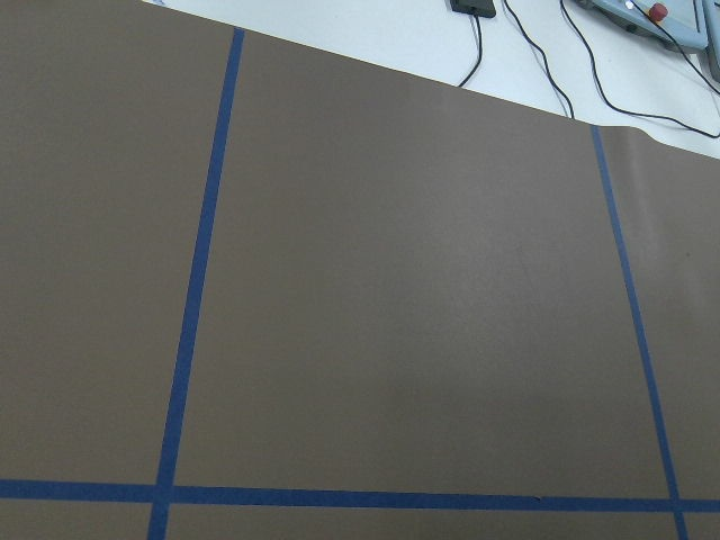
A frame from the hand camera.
The range from the camera to point 651,165 is 59.8 centimeters.
Measured in 3D, the distance from point 395,297 to point 134,330 is 19.6 centimeters.
Point 91,137 sits 39.6 centimeters from the camera.
The photo places point 158,101 at a depth of 42.7 centimeters.
